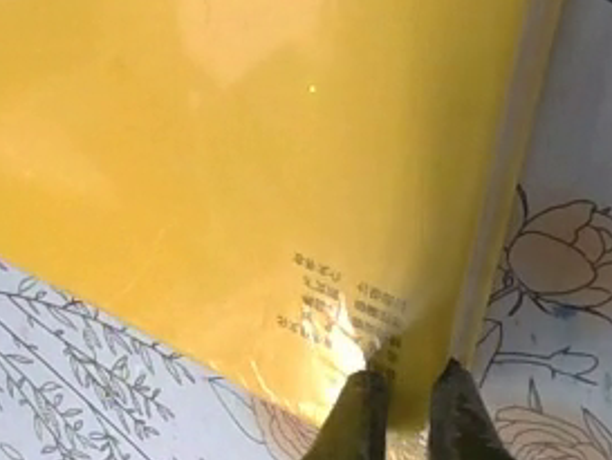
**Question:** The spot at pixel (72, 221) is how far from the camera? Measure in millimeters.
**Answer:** Approximately 174 mm.

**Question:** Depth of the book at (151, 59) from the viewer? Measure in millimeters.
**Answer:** Roughly 150 mm.

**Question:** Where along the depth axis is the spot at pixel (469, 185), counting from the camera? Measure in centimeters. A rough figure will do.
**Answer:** Its depth is about 13 cm.

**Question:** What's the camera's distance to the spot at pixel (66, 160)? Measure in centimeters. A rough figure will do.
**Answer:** 17 cm or so.

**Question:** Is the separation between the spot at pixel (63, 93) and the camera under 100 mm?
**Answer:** no

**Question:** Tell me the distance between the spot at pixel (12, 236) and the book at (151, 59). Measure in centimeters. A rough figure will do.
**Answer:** Somewhere around 5 cm.

